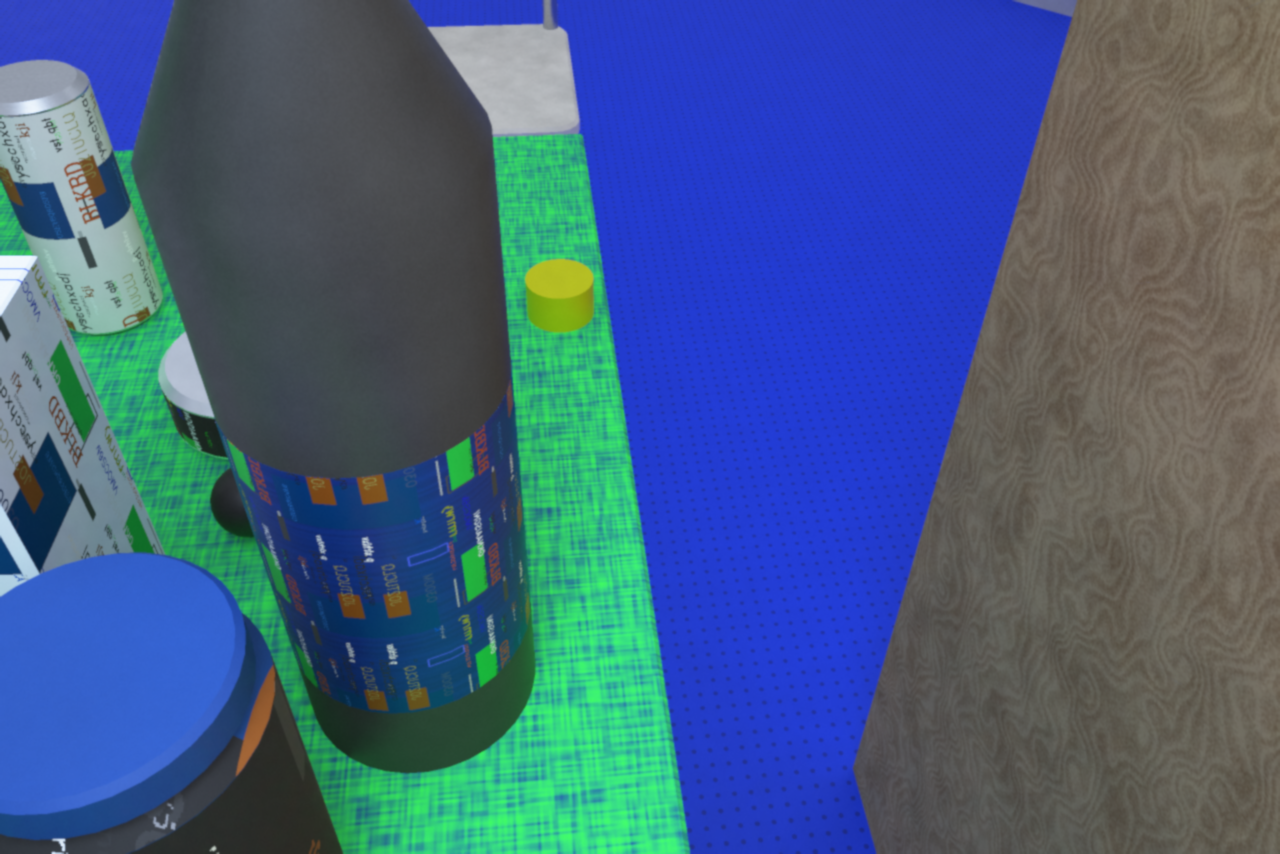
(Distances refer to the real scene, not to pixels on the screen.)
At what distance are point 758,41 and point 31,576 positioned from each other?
10.136 feet

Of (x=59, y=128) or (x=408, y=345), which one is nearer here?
(x=408, y=345)

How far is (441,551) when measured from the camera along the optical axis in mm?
325

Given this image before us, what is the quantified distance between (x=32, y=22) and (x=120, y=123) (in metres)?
0.751

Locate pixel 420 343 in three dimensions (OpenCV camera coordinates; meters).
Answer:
(-0.055, -0.021, 0.274)

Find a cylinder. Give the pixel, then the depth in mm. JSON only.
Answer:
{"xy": [560, 295], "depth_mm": 579}

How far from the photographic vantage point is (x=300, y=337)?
0.261 meters

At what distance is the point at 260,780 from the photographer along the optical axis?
26.5 centimetres

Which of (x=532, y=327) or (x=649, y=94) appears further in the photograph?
(x=649, y=94)

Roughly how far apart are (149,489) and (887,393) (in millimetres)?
1643

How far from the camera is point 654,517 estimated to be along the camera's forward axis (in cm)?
175.8

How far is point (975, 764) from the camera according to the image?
101.2cm

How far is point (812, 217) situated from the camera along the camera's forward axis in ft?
7.974

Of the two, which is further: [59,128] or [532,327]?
[532,327]

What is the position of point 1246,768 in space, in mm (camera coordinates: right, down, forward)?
(343, 193, 613)

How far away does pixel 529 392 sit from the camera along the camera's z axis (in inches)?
21.89

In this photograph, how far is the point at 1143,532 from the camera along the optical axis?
2.307ft

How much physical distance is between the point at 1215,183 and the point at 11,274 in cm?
59.3
